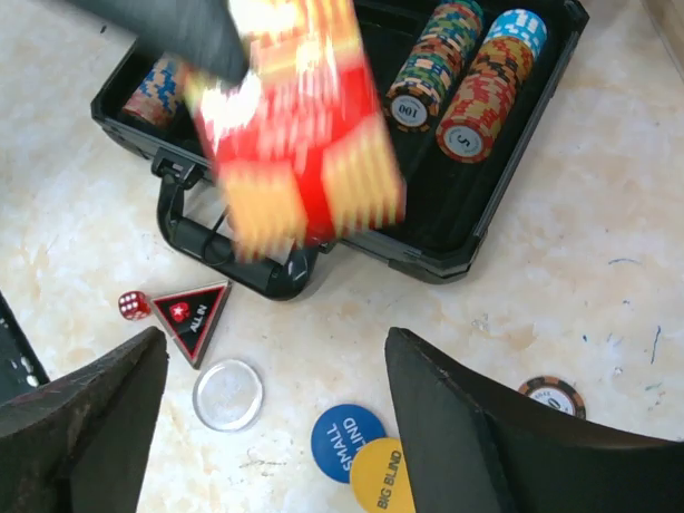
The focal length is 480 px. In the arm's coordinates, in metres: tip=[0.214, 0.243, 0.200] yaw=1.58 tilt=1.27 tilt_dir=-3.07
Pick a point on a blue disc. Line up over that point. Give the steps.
Blue disc: at (349, 426)
Going straight down, the gripper lands at: (342, 408)
Offset right in the image ≈ 0.005 m
Offset up in the image ≈ -0.011 m
Image right, in the arm's axes = (cos(yaw), sin(yaw)) = (cos(1.58), sin(1.58)) = (-0.009, 1.000)
Image up, in the arm's axes = (-sin(yaw), cos(yaw)) = (-1.000, -0.009)
Move = offset right × image right + offset up × image up = 0.005 × (-0.009, 1.000) + (-0.011) × (-1.000, -0.009) = (0.011, 0.005) m
Target = tip + move = (0.214, 0.243) + (0.011, 0.005) = (0.225, 0.248) m
Distance to move = √(0.011² + 0.005²) = 0.012 m
Lined up before moving (within 0.02 m)? 0.012 < 0.02, so yes
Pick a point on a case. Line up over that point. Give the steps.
Case: at (428, 248)
Going straight down, the gripper lands at: (342, 408)
Offset right in the image ≈ 0.062 m
Offset up in the image ≈ 0.090 m
Image right, in the arm's axes = (cos(yaw), sin(yaw)) = (cos(1.58), sin(1.58)) = (-0.009, 1.000)
Image up, in the arm's axes = (-sin(yaw), cos(yaw)) = (-1.000, -0.009)
Move = offset right × image right + offset up × image up = 0.062 × (-0.009, 1.000) + 0.090 × (-1.000, -0.009) = (-0.091, 0.061) m
Target = tip + move = (0.214, 0.243) + (-0.091, 0.061) = (0.123, 0.304) m
Distance to move = √((-0.091)² + 0.061²) = 0.110 m
Lined up before moving (within 0.02 m)? 0.110 ≥ 0.02, so no
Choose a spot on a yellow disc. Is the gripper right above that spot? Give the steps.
Yellow disc: at (379, 468)
Going straight down, the gripper lands at: (342, 408)
Offset right in the image ≈ 0.022 m
Offset up in the image ≈ -0.037 m
Image right, in the arm's axes = (cos(yaw), sin(yaw)) = (cos(1.58), sin(1.58)) = (-0.009, 1.000)
Image up, in the arm's axes = (-sin(yaw), cos(yaw)) = (-1.000, -0.009)
Move = offset right × image right + offset up × image up = 0.022 × (-0.009, 1.000) + (-0.037) × (-1.000, -0.009) = (0.037, 0.022) m
Target = tip + move = (0.214, 0.243) + (0.037, 0.022) = (0.251, 0.265) m
Distance to move = √(0.037² + 0.022²) = 0.043 m
Lined up (within 0.02 m)? 0.043 ≥ 0.02, so no
